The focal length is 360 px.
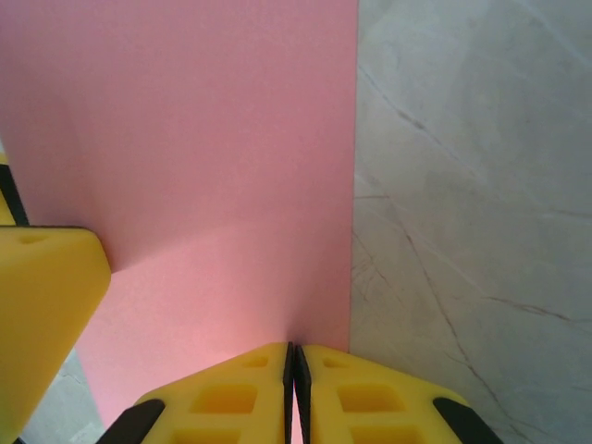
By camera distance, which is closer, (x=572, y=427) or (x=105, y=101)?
(x=572, y=427)

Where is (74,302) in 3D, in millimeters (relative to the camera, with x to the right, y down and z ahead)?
(-47, 17, 78)

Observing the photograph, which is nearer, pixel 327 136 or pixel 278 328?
pixel 327 136

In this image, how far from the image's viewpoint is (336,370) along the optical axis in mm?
73

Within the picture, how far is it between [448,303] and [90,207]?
0.096 m

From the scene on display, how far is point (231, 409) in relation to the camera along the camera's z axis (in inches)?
2.78

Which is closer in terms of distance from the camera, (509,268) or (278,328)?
(509,268)

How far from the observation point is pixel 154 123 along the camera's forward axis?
82mm

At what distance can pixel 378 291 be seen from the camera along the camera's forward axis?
7.3 cm

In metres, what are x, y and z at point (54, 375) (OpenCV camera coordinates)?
(-0.047, 0.030, 0.072)

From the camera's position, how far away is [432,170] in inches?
2.34

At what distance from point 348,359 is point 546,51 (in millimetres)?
63

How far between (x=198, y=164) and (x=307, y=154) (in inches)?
1.04

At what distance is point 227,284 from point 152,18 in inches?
2.39

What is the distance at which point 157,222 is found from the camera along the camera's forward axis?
9.4cm

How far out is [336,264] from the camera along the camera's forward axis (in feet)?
0.247

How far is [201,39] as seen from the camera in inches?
2.75

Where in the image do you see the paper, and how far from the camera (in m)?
(203, 157), 0.079 m
